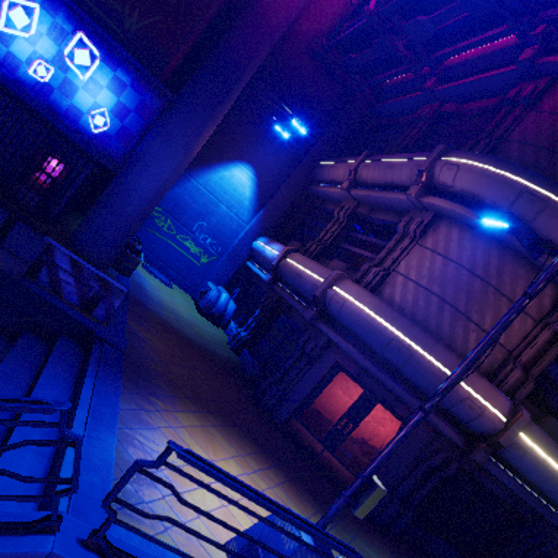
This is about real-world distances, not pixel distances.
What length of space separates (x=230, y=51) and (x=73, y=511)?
15929 millimetres

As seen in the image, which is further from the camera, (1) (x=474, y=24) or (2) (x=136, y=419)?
(1) (x=474, y=24)

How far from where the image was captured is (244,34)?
1717 cm

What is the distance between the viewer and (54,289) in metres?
9.83

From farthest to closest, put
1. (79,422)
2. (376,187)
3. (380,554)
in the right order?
1. (376,187)
2. (380,554)
3. (79,422)

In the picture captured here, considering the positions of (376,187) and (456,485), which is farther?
(376,187)

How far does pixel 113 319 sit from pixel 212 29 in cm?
1539

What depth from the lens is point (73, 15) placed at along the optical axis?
1386 centimetres

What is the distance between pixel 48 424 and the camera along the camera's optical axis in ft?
11.7

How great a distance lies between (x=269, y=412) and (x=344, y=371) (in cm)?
256

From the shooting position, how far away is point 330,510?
5.85m

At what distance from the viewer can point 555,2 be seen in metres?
12.3

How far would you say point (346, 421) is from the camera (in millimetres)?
13286

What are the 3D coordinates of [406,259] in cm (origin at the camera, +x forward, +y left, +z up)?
(1395, -362, 50)

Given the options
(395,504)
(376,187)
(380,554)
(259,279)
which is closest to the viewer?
(380,554)

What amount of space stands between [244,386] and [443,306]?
257 inches

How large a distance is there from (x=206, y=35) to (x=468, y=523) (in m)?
21.1

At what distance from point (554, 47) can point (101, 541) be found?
52.4 feet

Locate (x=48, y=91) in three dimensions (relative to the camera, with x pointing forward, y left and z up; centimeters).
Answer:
(1404, 694, 557)

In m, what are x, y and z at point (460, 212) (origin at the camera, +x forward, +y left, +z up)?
(12.90, -4.70, 1.67)

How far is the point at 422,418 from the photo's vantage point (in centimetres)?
591

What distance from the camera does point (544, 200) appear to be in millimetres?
11763

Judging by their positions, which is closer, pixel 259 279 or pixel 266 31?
pixel 266 31
